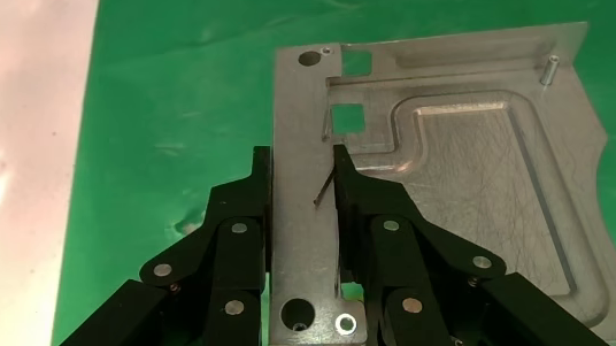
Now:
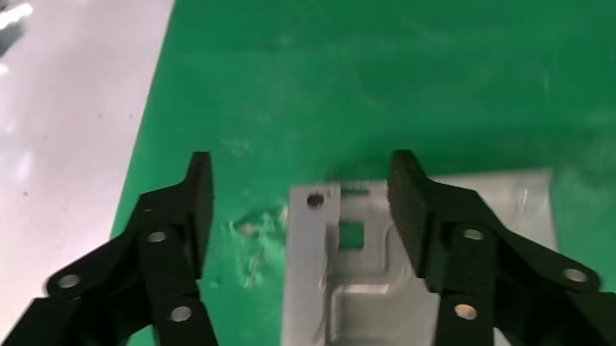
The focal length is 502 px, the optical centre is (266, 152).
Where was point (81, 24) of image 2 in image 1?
[22, 45]
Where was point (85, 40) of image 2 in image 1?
[29, 61]
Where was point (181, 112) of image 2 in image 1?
[114, 121]
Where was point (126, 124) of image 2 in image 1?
hidden
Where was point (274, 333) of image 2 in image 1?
hidden
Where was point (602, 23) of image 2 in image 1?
out of view
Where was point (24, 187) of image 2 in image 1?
out of view
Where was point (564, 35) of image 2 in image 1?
out of view
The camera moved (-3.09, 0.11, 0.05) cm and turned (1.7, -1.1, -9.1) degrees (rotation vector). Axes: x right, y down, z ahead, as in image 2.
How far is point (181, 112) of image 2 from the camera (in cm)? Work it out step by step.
Same point in image 1: (114, 121)
Lens distortion: small
Corrected for the turn = (114, 121) rotated by (-1.7, 1.1, 9.1) degrees = (130, 113)
Disparity in x = 130 - 181 = -51 px
Pixels from centre = 130 - 266 = -136 px
Depth = (focal length * move right - pixels from centre * move ahead) / disparity = (502 * (-3.09) - (-136) * 0.05) / (-51) = (-1551.18 - (-6.8)) / (-51) = -1544.38 / (-51) = 30.3 cm
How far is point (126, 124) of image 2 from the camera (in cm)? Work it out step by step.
Same point in image 1: hidden, so can't triangulate
Depth: about 47.1 cm
